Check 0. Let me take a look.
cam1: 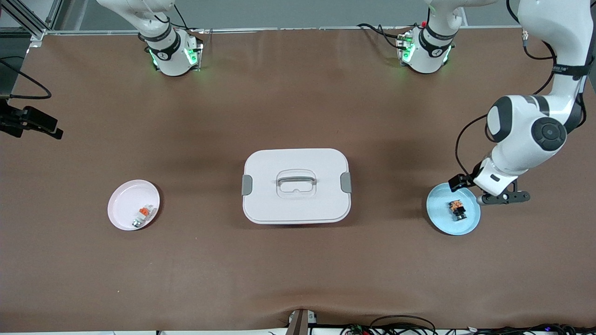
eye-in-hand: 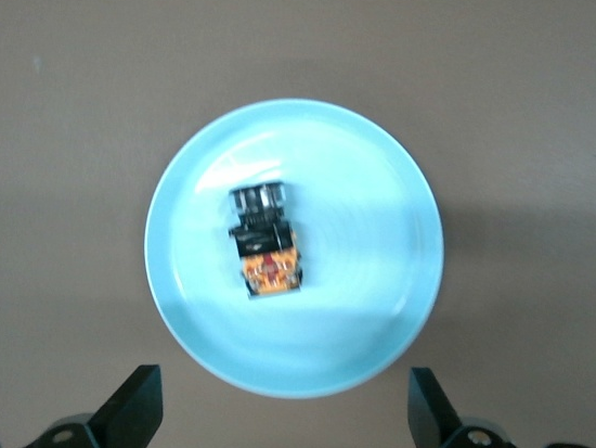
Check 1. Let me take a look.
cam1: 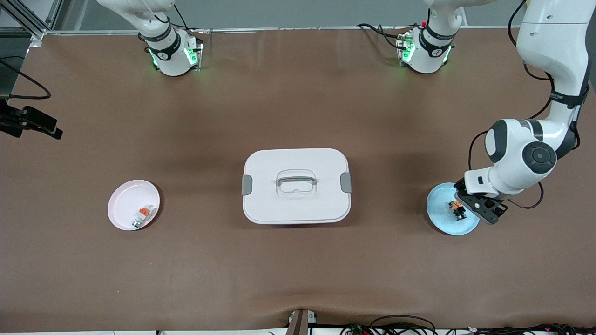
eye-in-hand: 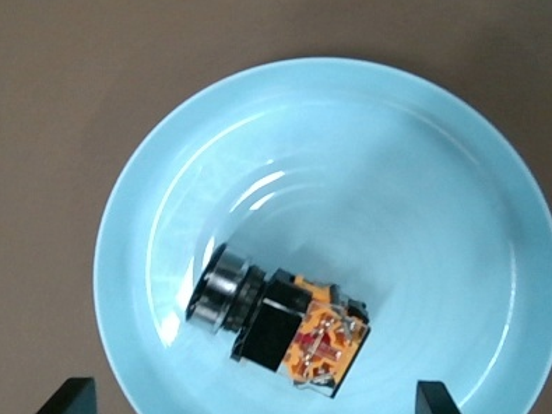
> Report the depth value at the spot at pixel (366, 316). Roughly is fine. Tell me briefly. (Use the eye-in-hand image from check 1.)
Close to 210 mm.
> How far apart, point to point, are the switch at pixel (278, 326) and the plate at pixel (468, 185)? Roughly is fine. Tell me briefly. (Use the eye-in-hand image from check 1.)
It comes to 92 mm.
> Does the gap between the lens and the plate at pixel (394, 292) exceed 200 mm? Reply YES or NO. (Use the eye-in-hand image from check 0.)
YES
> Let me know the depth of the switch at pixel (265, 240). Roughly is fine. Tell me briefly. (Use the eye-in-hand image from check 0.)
Around 249 mm.
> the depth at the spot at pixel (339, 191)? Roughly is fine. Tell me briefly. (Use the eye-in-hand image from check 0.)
271 mm from the camera.
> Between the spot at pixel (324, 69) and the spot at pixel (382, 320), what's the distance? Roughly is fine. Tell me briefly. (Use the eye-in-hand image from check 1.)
I get 106 mm.
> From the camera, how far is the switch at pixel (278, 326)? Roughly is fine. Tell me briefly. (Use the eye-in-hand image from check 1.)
I'd estimate 204 mm.
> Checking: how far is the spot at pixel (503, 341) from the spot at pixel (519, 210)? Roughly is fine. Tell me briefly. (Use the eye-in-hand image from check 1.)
55 mm
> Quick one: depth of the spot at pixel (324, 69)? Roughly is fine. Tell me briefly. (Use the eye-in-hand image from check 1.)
I'd estimate 205 mm.
